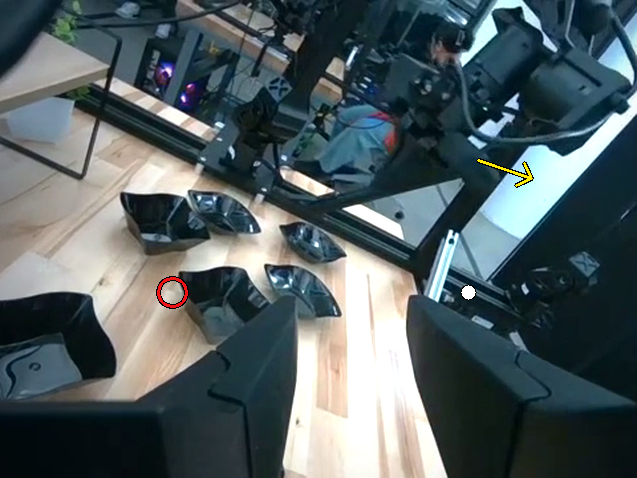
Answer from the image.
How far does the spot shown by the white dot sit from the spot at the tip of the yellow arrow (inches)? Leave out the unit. 122.3
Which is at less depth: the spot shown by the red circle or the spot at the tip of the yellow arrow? spot shown by the red circle
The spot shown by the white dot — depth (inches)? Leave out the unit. 31.2
